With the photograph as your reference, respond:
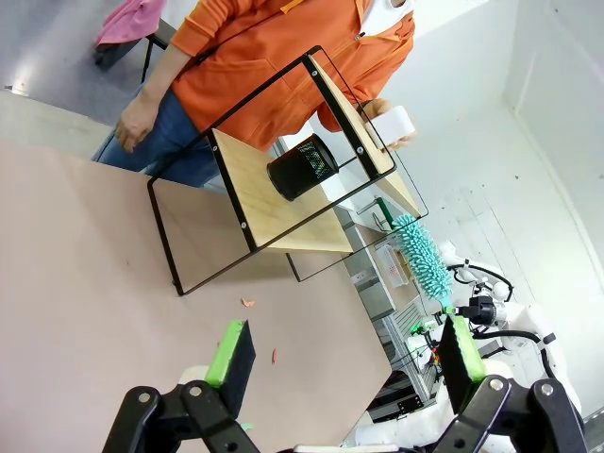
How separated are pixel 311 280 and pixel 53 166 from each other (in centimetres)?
76.1

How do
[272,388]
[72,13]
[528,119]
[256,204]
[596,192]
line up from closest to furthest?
[256,204] < [272,388] < [72,13] < [596,192] < [528,119]

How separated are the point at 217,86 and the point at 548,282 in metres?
2.83

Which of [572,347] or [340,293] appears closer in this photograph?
[340,293]

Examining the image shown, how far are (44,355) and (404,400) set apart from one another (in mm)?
1854

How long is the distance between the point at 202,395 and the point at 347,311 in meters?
1.06

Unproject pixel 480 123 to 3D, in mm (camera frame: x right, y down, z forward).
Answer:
(1697, -1027, 2829)

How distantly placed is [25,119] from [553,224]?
3512 millimetres

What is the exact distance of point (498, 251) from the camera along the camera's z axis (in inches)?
99.29

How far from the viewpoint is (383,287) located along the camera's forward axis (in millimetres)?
1685

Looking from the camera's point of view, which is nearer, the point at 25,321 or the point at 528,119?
the point at 25,321

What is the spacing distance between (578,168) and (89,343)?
10.680 ft

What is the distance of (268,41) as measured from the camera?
1.955 feet

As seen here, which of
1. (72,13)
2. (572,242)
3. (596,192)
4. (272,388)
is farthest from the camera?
(572,242)

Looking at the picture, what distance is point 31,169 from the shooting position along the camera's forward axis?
34.5 cm

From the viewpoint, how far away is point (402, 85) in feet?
7.57

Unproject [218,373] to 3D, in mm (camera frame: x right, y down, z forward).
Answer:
(-29, 50, 111)

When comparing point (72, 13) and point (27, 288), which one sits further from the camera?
point (72, 13)

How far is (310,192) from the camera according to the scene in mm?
706

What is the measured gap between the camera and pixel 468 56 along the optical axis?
225.2 cm

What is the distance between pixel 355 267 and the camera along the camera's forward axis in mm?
1739

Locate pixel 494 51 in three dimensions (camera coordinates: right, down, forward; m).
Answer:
(1.641, -1.529, 2.296)

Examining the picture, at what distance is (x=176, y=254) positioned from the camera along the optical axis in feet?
1.76
